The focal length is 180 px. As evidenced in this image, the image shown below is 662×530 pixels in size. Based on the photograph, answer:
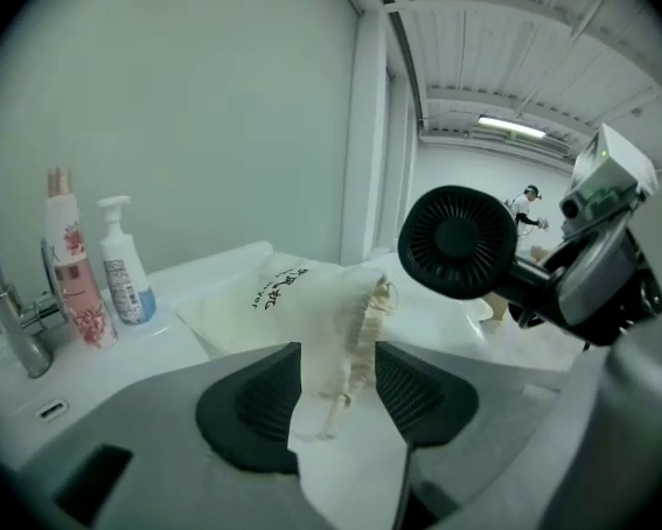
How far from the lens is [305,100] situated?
1.953 feet

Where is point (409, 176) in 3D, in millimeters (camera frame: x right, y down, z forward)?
(1202, -1364, 2394)

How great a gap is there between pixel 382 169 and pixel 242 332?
203.7cm

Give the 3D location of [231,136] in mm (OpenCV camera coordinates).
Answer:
(-295, -374, 408)

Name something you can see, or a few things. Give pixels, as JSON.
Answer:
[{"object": "bag", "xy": [339, 325]}]

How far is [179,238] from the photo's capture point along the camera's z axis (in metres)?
0.37

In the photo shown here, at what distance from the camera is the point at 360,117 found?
94.0 centimetres

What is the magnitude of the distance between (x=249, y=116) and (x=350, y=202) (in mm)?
820

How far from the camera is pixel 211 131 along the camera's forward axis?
1.161 ft

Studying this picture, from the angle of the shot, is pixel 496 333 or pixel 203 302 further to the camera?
pixel 496 333

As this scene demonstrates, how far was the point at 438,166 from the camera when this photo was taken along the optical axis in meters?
3.07

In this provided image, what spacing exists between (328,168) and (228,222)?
2.115 ft

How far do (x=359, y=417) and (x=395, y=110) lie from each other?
2504mm

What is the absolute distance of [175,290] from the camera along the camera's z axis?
0.26 meters

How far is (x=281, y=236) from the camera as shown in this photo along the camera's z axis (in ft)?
2.35

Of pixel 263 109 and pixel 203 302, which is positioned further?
pixel 263 109

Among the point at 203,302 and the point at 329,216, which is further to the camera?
the point at 329,216

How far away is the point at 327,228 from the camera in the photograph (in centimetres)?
103.3
